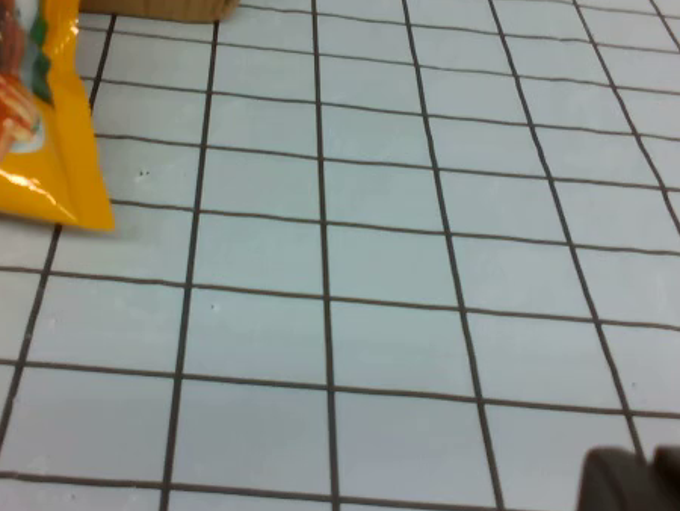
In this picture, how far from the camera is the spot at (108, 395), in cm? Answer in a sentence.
The spot at (108, 395) appears at a camera distance of 27.0 centimeters.
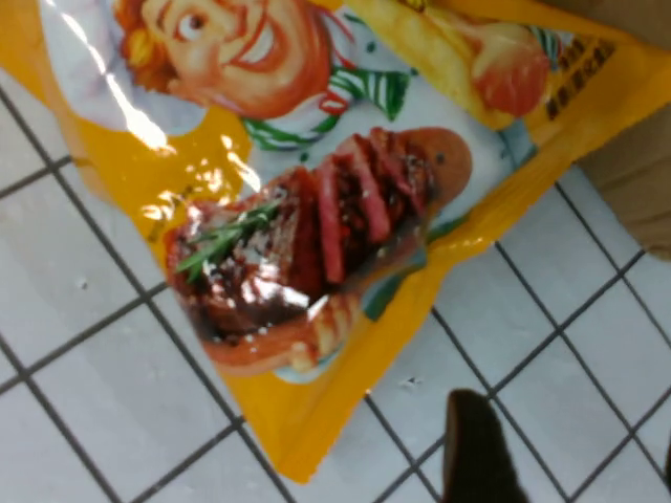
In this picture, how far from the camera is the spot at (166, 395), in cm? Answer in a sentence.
The spot at (166, 395) appears at a camera distance of 19.1 centimeters.
